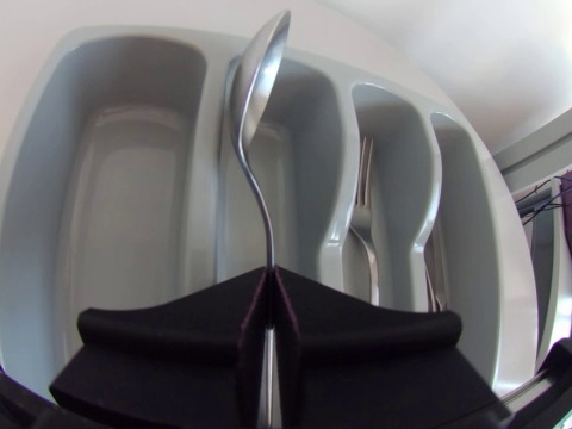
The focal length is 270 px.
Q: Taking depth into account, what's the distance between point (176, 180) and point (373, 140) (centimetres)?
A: It comes to 12.9 centimetres.
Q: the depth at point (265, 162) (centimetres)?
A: The camera is 16.0 centimetres from point (265, 162).
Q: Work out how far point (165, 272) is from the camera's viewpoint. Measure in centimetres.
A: It's 12.3 centimetres away.
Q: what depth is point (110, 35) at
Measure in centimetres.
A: Close to 8.7 centimetres.
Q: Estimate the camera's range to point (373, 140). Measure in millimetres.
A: It's about 175 millimetres away.
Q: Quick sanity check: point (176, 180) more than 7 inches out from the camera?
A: no
